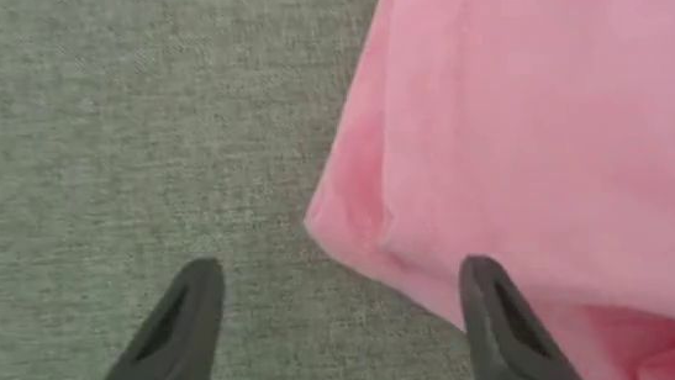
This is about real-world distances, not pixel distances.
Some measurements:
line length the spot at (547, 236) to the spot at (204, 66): 0.083 meters
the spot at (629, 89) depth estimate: 0.129 meters
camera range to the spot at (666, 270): 0.120 meters
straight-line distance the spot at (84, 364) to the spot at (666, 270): 0.119 meters
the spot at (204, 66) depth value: 0.136 meters
